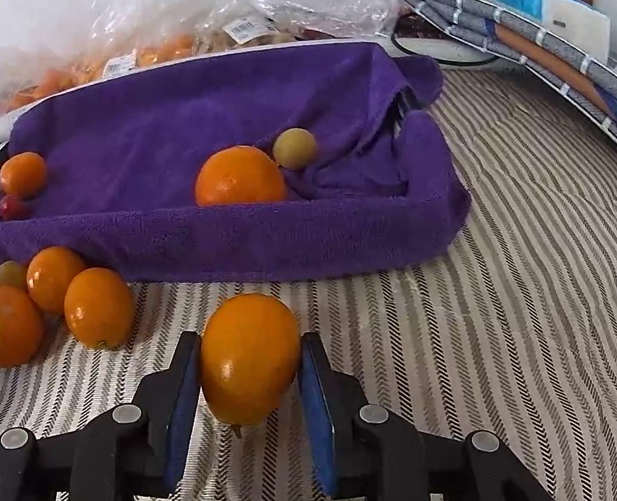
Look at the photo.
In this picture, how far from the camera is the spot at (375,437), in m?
0.073 m.
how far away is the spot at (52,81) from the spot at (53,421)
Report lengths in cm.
45.8 cm.
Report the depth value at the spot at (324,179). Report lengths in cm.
19.5 cm.
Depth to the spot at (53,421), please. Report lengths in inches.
4.7 in.
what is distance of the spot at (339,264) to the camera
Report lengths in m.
0.153 m.
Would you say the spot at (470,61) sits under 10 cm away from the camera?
No.
